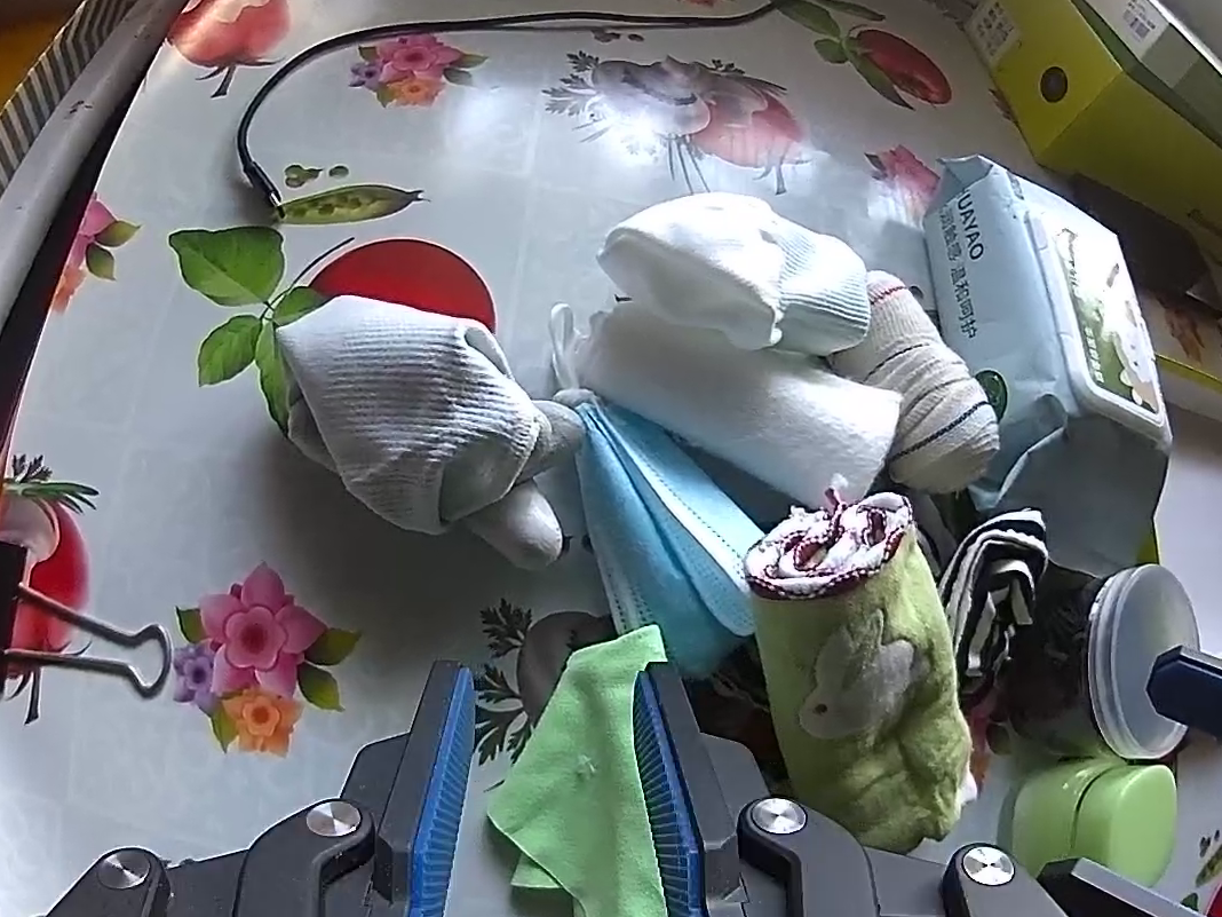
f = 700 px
Which is safer from a crop that removes the bottom part of the photo, the blue face mask or the wipes pack? The wipes pack.
Splitting the picture with one vertical line so the blue face mask and the wipes pack land on different sides, which side gets the blue face mask: left or right? Left.
Which is horizontally closer to the image's right edge, the wipes pack or the blue face mask? The wipes pack.
